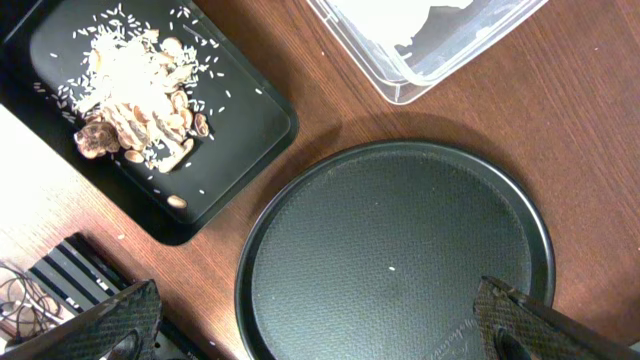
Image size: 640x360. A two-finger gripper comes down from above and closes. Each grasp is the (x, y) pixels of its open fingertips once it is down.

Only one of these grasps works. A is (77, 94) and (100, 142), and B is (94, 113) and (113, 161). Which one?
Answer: B

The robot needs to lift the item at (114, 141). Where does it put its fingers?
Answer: [[95, 111], [109, 164]]

